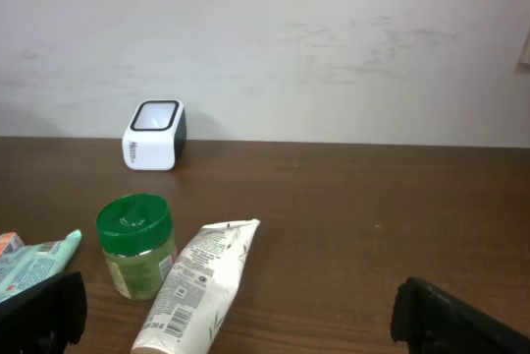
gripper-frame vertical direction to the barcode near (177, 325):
Down.
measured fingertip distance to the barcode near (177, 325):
0.160 m.
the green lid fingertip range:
0.205 m.
